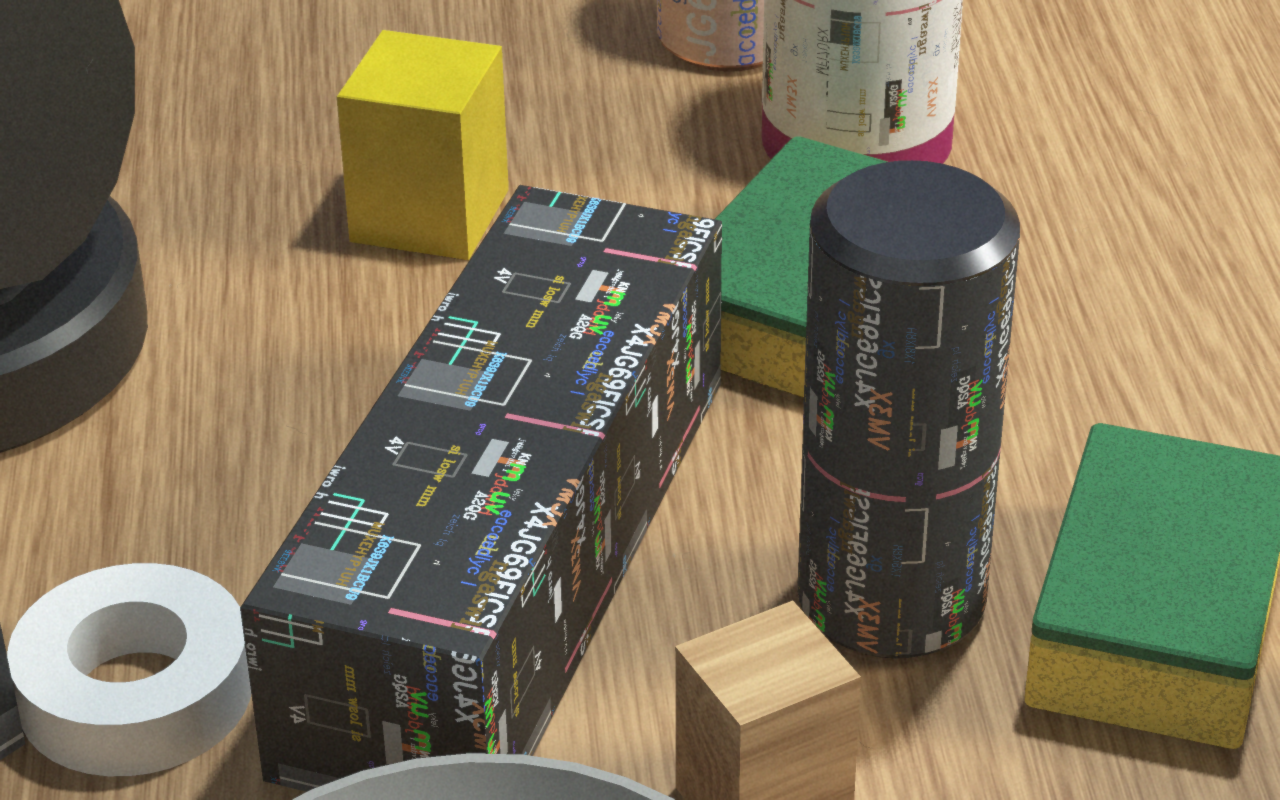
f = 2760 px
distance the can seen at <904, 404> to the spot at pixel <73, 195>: 275 mm
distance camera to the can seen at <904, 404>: 702 mm
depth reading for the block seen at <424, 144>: 890 mm
